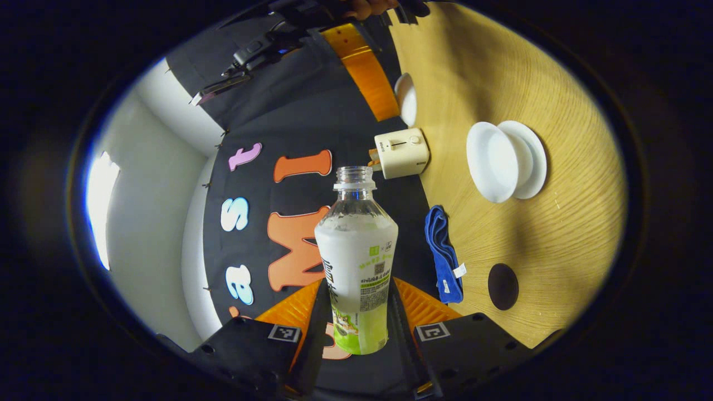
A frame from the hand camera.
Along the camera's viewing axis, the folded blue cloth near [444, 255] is 44 cm out.
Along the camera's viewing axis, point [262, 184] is 84 cm out.
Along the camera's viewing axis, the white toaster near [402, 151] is 50 cm out.
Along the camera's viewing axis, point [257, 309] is 61 cm out.
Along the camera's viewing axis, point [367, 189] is 11 cm out.
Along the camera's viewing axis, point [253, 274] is 67 cm out.
